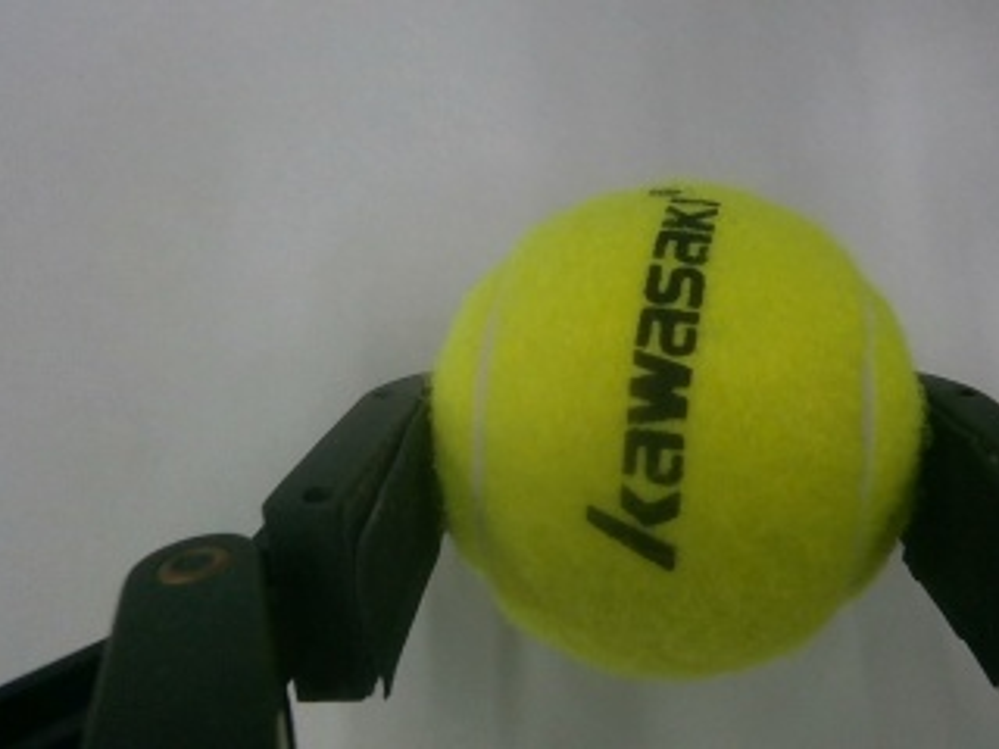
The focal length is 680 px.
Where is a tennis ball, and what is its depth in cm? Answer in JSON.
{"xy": [675, 397], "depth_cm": 5.8}
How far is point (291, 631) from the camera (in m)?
0.067
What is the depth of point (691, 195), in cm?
7.0
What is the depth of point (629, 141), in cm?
14.7
